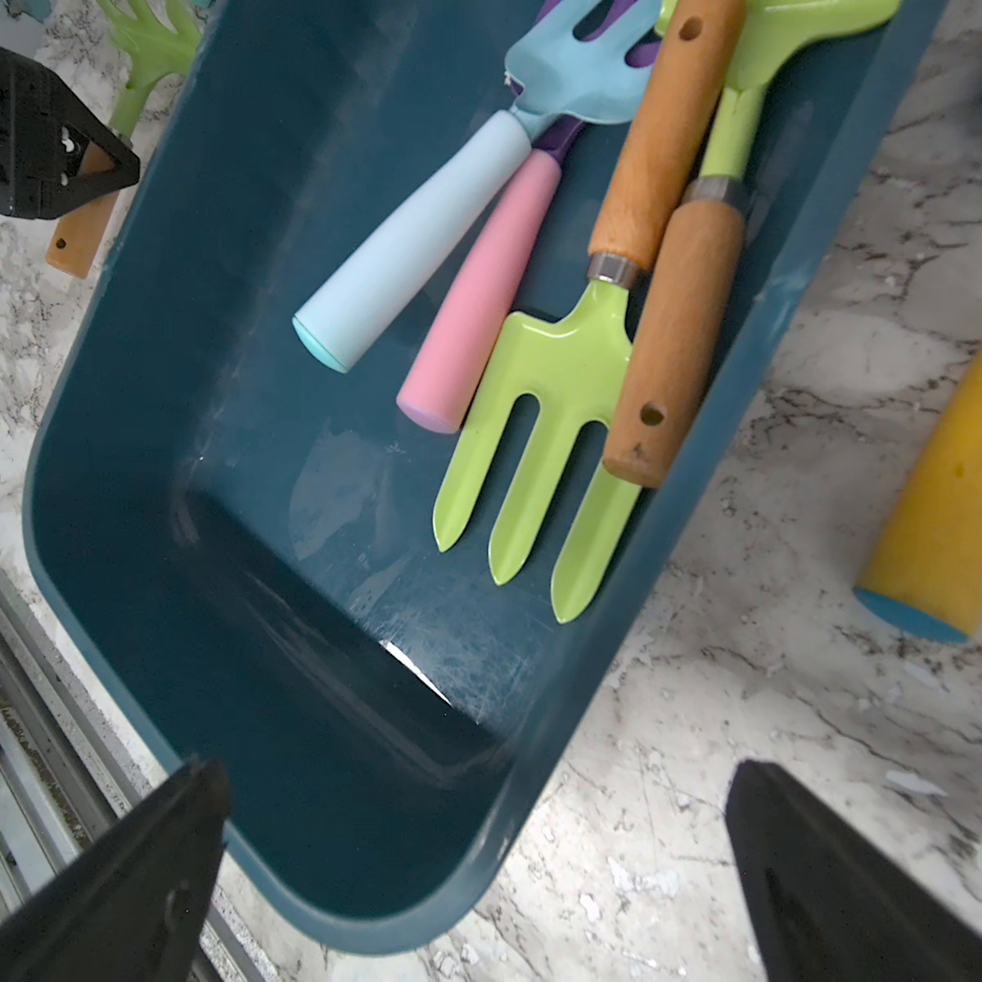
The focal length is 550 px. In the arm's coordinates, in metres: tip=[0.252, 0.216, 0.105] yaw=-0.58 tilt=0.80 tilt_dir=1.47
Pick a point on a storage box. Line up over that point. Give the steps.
Storage box: at (114, 426)
Spot straight below the gripper: (509, 772)
Offset right in the picture ≈ -0.204 m
Offset up in the picture ≈ 0.109 m
Picture right, in the arm's axes = (cos(yaw), sin(yaw)) = (cos(-0.58), sin(-0.58)) = (0.836, -0.548)
Picture up, in the arm's axes = (-sin(yaw), cos(yaw)) = (0.548, 0.836)
Move = offset right · picture right + offset up · picture up = -0.204 · (0.836, -0.548) + 0.109 · (0.548, 0.836) = (-0.111, 0.203) m
Goal = tip + move = (0.252, 0.216) + (-0.111, 0.203) = (0.141, 0.419) m
Length of the move = √((-0.111)² + 0.203²) = 0.231 m
Lined up already (within 0.02 m)? 0.231 ≥ 0.02, so no
